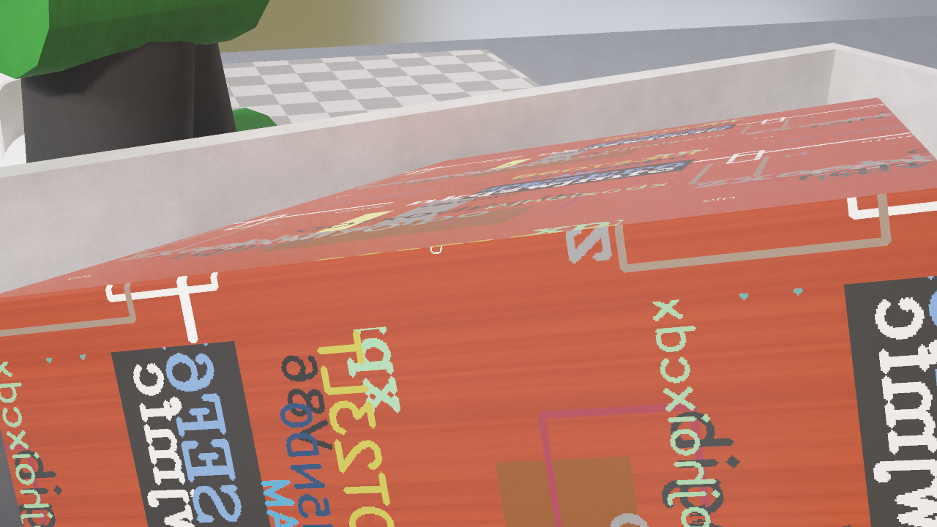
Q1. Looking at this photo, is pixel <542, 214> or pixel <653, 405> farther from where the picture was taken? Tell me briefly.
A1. My answer is pixel <542, 214>.

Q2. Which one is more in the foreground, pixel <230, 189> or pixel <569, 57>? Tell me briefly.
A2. Pixel <230, 189> is closest.

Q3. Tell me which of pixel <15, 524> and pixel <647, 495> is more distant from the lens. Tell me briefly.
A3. I think pixel <15, 524>.

